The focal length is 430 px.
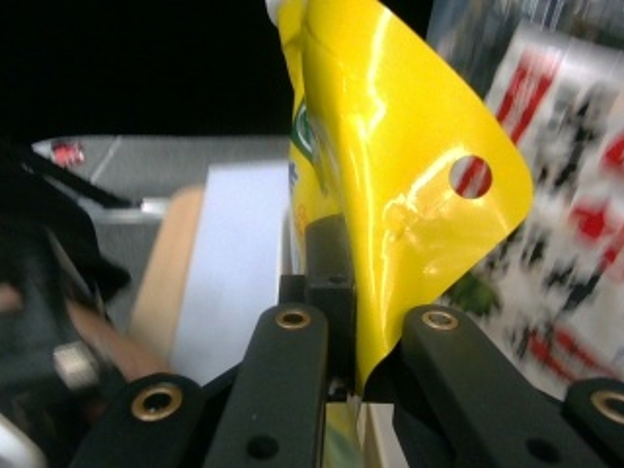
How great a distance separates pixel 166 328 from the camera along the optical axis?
0.944 feet

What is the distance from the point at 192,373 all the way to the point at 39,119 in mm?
1316

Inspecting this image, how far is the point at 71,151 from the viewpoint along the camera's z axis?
5.163 ft

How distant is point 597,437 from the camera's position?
5.2cm

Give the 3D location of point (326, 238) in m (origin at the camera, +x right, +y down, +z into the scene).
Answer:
(0.003, 0.001, 0.094)

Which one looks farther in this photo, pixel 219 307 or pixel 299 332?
pixel 219 307

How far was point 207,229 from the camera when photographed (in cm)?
34.0

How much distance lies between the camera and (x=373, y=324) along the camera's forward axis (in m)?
0.08

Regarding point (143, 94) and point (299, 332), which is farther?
point (143, 94)

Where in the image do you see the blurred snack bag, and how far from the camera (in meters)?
(609,225), 0.137 meters

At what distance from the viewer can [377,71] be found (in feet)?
0.30

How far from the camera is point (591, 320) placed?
0.15 metres

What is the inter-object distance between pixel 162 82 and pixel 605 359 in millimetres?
1246

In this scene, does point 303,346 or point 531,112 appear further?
point 531,112

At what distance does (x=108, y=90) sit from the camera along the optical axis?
1.19m

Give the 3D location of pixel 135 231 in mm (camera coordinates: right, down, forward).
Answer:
(-537, -9, 1273)

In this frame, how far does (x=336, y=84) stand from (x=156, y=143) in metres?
1.64

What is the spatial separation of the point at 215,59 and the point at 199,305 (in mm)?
997
